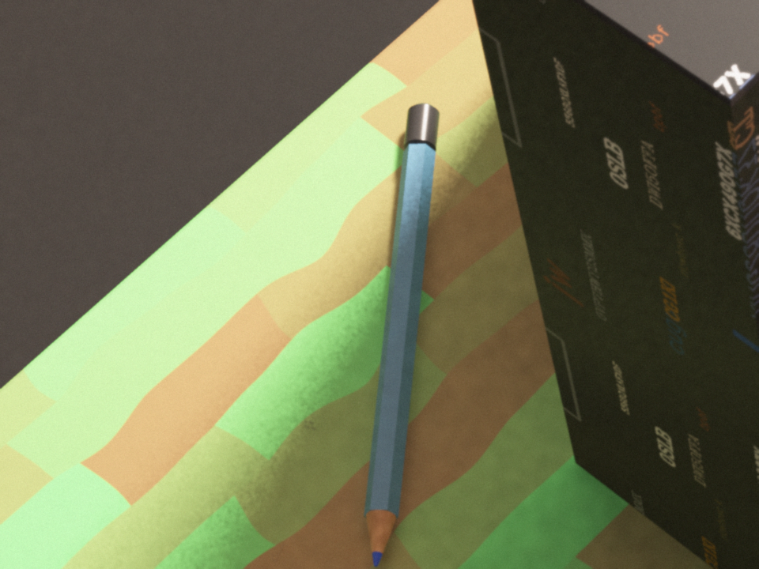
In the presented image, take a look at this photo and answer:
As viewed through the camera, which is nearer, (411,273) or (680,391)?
(680,391)

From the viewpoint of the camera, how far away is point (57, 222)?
5.412ft

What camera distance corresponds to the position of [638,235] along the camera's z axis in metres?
0.594

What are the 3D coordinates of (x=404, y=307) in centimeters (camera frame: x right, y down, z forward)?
(0.6, 0.5, 73.9)

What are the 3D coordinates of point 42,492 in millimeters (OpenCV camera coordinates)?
(-77, 48, 737)

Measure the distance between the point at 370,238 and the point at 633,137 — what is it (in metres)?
0.202

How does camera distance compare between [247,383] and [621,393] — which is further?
[247,383]

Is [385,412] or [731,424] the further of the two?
[385,412]

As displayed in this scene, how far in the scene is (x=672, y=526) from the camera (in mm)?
699

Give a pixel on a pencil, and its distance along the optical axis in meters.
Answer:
(401,326), 0.737 meters

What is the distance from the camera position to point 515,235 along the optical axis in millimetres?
754

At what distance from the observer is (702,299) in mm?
593

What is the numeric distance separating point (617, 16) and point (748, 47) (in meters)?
0.023

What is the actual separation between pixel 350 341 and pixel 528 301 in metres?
0.042

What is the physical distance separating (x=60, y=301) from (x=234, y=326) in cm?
88.0

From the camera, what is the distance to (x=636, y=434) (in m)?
0.674

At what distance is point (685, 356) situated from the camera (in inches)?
24.43

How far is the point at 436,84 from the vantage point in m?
0.780
